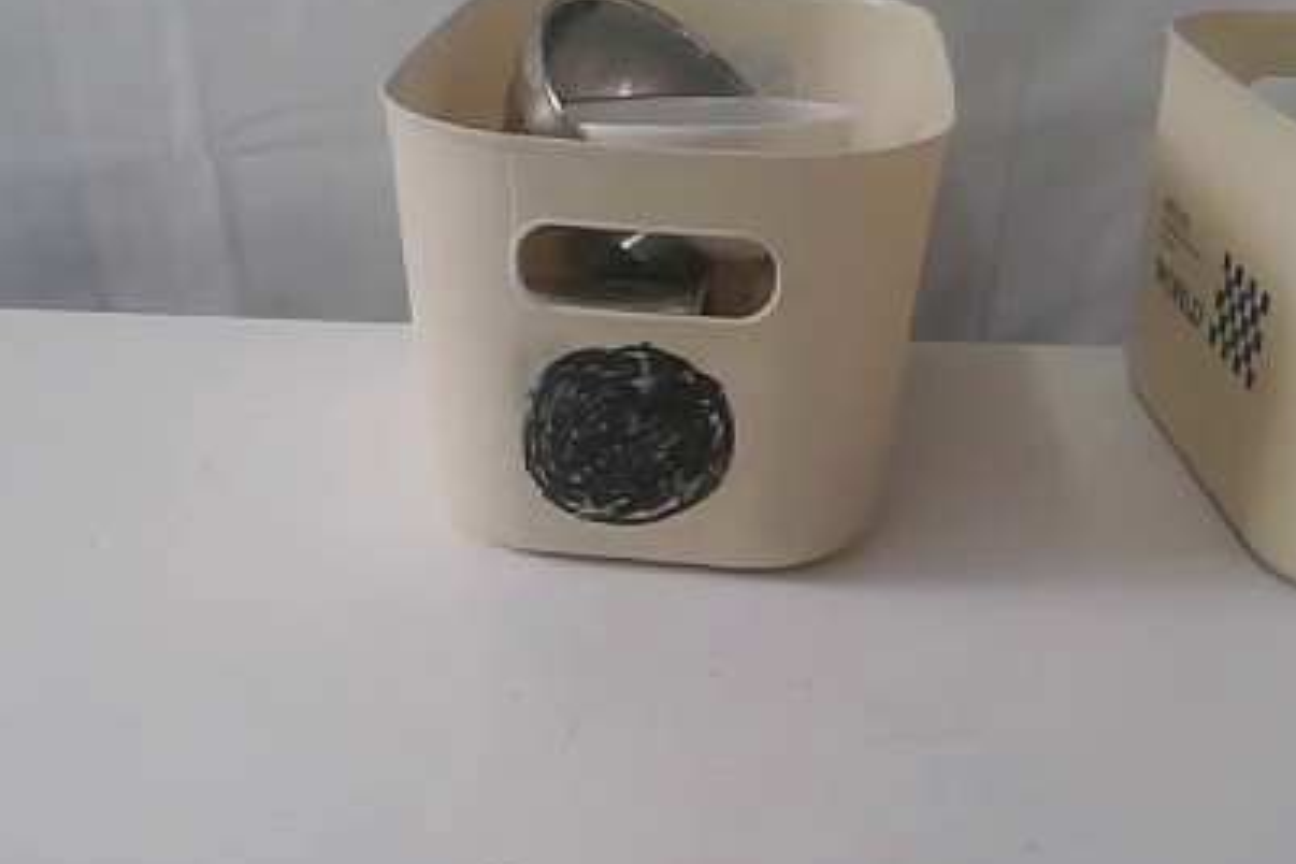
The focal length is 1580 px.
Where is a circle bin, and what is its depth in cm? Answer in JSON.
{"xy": [604, 430], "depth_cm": 57.4}
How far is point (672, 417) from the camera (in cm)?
57.0
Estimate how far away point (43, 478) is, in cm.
65.9
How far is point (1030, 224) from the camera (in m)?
0.849
